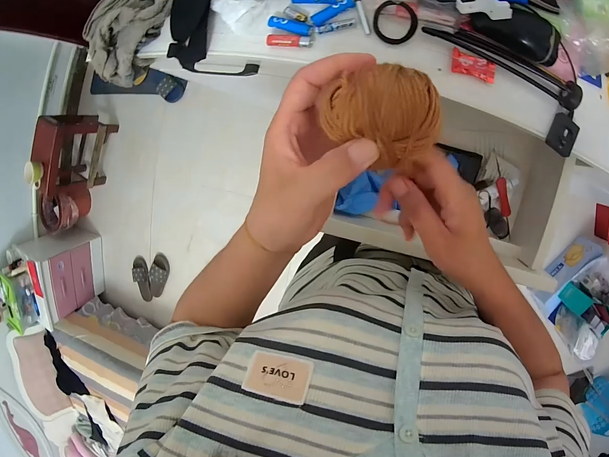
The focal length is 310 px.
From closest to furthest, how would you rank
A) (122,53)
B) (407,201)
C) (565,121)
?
(407,201), (565,121), (122,53)

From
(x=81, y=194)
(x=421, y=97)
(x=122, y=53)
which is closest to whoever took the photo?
(x=421, y=97)

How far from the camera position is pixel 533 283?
0.326 meters

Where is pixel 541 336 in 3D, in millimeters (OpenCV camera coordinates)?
(248, 114, 246)

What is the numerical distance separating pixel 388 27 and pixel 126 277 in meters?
1.829

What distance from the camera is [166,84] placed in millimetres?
1261

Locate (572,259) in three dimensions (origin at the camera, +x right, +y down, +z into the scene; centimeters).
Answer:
(126.4, 12.7, 107.3)

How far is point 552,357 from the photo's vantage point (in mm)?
245

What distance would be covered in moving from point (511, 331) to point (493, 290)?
60 millimetres

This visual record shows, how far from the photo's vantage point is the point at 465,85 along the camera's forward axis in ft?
0.877

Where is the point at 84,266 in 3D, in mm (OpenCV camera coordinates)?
(-1321, 195, 1503)

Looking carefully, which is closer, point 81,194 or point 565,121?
point 565,121

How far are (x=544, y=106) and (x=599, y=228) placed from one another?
1.433 meters

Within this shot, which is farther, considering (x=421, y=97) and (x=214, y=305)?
(x=214, y=305)

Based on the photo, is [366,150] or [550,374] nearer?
[366,150]

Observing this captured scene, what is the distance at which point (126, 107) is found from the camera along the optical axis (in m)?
1.372

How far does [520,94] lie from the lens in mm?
256

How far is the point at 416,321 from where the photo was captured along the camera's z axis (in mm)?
211

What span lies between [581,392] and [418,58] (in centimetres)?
212.9

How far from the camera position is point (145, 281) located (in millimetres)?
1580

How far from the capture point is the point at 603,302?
80.9 centimetres

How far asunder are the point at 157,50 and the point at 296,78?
0.924ft

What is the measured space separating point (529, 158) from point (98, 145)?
1721 mm
